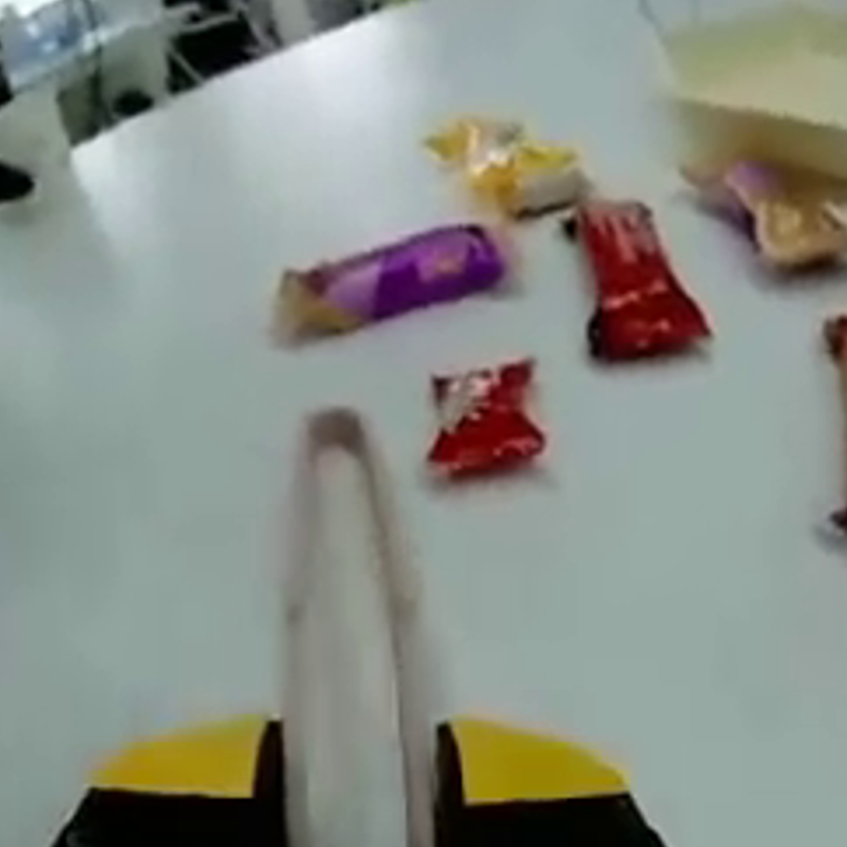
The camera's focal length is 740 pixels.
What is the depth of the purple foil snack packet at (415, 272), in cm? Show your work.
True size ≈ 8.6 cm
Edges: (277, 313), (505, 247)
Size in the image = √((505 − 277)² + (313 − 247)²) = 237 px
Depth = focal length × true size ÷ size in the image = 740 × 8.6 ÷ 237 = 26.9 cm
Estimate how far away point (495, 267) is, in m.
0.256
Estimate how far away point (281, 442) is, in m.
0.222
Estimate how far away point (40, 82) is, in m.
1.775
